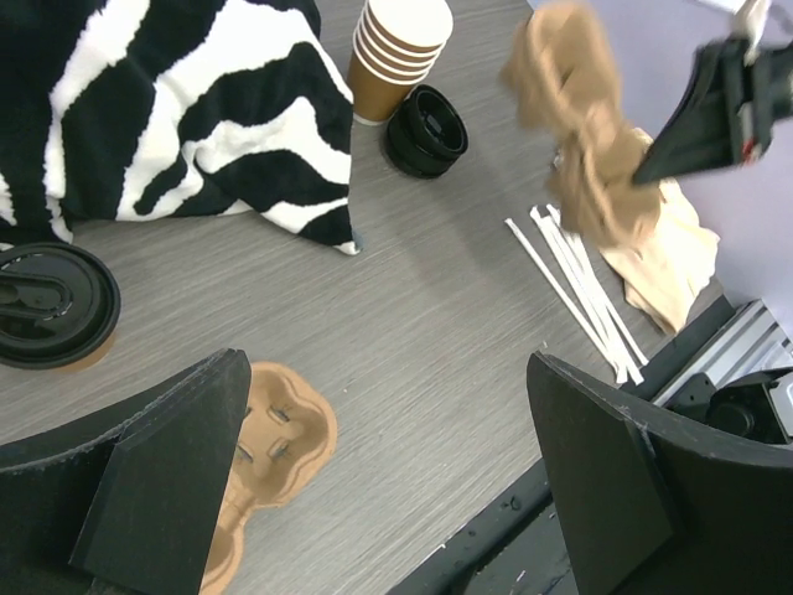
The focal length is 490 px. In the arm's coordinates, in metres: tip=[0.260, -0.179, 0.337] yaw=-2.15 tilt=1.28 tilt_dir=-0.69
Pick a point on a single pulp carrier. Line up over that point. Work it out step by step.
Single pulp carrier: pixel (267, 460)
Spot straight below the gripper: (266, 450)
Offset right in the image ≈ 0.001 m
Offset up in the image ≈ -0.009 m
Image right, in the arm's axes = (cos(yaw), sin(yaw)) = (cos(-2.15), sin(-2.15)) = (-0.547, -0.837)
Image up, in the arm's axes = (-sin(yaw), cos(yaw)) = (0.837, -0.547)
Move = offset right × image right + offset up × image up = 0.001 × (-0.547, -0.837) + (-0.009) × (0.837, -0.547) = (-0.008, 0.004) m
Goal = tip + move = (0.260, -0.179) + (-0.008, 0.004) = (0.252, -0.175) m
Distance to move = √((-0.008)² + 0.004²) = 0.009 m
Lined up before moving (within 0.02 m)? 0.009 < 0.02, so yes
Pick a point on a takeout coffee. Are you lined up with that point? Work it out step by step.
Takeout coffee: pixel (53, 306)
Spot straight below the gripper: (266, 450)
Offset right in the image ≈ -0.156 m
Offset up in the image ≈ 0.077 m
Image right, in the arm's axes = (cos(yaw), sin(yaw)) = (cos(-2.15), sin(-2.15)) = (-0.547, -0.837)
Image up, in the arm's axes = (-sin(yaw), cos(yaw)) = (0.837, -0.547)
Move = offset right × image right + offset up × image up = -0.156 × (-0.547, -0.837) + 0.077 × (0.837, -0.547) = (0.150, 0.088) m
Goal = tip + move = (0.260, -0.179) + (0.150, 0.088) = (0.410, -0.091) m
Distance to move = √(0.150² + 0.088²) = 0.174 m
Lined up (within 0.02 m)? 0.174 ≥ 0.02, so no
